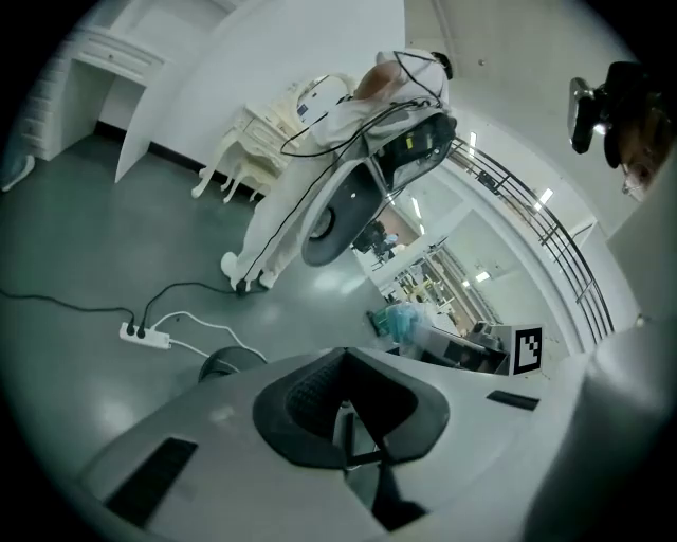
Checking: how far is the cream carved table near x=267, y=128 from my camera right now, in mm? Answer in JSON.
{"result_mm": 800}
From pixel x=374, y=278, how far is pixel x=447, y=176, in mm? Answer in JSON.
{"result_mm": 2519}
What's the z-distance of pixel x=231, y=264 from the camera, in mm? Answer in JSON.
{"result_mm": 793}
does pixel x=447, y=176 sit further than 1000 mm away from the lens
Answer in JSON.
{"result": true}
